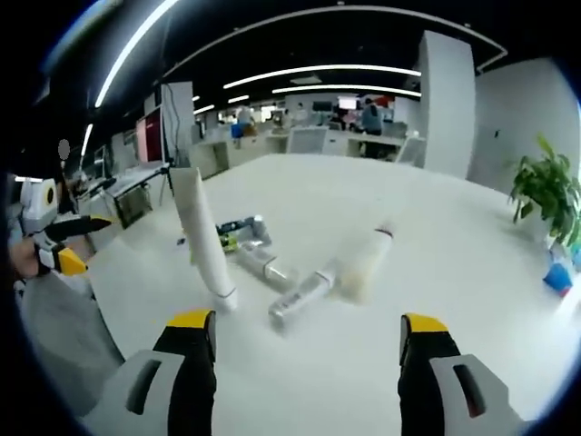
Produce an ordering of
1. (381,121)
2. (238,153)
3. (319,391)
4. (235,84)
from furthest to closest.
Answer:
(235,84) > (381,121) > (238,153) > (319,391)

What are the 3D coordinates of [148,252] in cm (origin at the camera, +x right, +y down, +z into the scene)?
(-36.2, 6.0, 34.3)

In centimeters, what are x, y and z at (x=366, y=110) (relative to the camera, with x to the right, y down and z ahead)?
(145.6, -264.5, 361.9)

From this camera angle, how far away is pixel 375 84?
12.935 feet

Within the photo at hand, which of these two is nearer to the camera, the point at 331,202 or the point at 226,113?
the point at 331,202

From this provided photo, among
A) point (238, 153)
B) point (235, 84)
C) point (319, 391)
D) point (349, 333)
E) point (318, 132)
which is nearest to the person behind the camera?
point (319, 391)

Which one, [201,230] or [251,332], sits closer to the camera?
[201,230]

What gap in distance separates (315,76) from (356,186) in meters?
5.439

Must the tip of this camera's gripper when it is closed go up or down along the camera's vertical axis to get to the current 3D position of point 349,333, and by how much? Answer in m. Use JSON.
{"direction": "down", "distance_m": 0.074}

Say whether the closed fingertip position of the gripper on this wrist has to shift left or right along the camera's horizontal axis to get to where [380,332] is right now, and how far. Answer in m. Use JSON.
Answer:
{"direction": "right", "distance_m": 0.085}

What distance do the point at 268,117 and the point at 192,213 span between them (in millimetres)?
5908

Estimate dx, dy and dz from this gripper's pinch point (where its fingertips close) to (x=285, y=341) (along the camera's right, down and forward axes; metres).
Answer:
(-0.031, 0.079, 0.069)

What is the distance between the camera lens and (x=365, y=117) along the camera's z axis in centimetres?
360.1

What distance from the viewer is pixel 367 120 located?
11.716 feet

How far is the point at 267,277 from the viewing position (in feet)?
0.914

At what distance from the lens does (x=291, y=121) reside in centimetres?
518.1

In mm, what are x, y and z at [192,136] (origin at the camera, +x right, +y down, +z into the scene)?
(-2221, -1814, 3100)

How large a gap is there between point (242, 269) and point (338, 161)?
2.666 ft

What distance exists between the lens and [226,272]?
0.208 m

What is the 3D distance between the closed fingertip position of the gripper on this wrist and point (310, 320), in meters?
0.113

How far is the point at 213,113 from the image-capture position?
446.5 cm

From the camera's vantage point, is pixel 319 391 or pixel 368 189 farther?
pixel 368 189

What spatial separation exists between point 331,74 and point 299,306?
19.488ft

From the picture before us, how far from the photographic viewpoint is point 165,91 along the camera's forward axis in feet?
8.647

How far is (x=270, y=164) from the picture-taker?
922 millimetres

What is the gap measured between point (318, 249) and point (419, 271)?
187mm

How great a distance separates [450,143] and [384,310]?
282.3 cm
